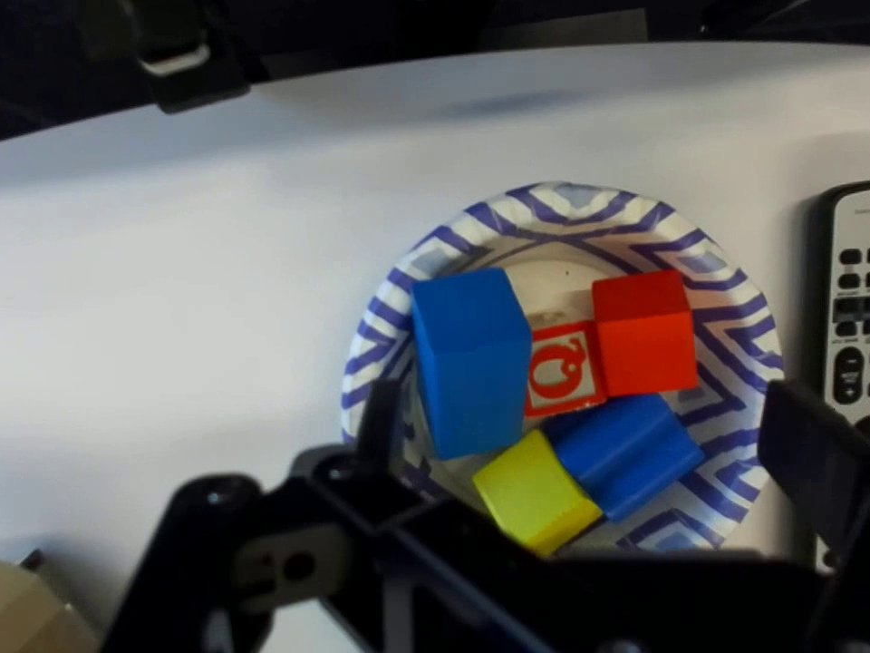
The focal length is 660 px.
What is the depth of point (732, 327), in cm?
24.5
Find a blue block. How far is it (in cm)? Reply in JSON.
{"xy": [471, 372], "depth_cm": 21.3}
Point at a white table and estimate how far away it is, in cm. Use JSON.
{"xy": [141, 273], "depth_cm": 23.9}
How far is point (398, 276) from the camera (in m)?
0.229
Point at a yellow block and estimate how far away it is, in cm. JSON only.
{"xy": [535, 491], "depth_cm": 23.8}
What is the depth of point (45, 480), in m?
0.249
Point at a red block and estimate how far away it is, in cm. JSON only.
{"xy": [644, 339], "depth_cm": 23.3}
